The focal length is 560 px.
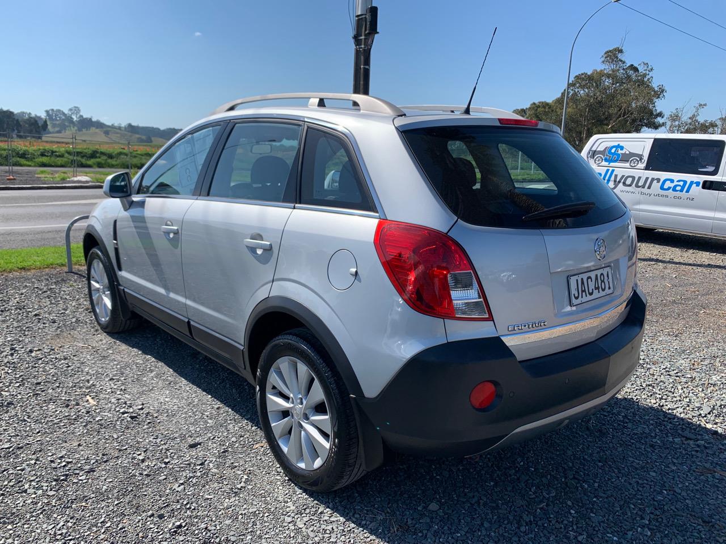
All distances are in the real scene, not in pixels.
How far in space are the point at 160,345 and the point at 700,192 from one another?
8.75 m

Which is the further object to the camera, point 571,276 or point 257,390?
point 257,390

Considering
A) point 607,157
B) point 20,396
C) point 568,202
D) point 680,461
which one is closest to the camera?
point 568,202

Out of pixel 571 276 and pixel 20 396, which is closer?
pixel 571 276

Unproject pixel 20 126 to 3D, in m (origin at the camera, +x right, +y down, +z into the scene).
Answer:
(-46.85, -19.99, 76.75)

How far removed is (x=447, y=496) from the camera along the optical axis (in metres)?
2.66

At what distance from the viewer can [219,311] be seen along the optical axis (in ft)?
10.4

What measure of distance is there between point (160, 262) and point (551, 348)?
2.56 meters

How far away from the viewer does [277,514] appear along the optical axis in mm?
2504

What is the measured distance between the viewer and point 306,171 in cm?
275

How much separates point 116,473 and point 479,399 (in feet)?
6.05

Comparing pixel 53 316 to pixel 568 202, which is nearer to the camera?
pixel 568 202

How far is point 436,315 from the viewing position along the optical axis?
2.08 metres

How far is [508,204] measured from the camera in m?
2.33

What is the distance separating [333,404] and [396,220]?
2.66 ft

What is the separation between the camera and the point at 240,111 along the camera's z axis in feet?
11.2

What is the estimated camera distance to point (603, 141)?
34.4 feet

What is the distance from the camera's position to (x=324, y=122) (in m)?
2.72

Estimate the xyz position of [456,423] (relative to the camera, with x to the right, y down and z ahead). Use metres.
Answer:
(0.36, 0.57, 2.12)

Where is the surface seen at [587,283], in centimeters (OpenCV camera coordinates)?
(99, 5, 246)

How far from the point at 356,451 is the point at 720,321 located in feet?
15.5

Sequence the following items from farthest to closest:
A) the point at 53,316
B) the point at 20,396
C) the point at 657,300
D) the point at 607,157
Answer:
the point at 607,157
the point at 657,300
the point at 53,316
the point at 20,396

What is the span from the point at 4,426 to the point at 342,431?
2.14 metres
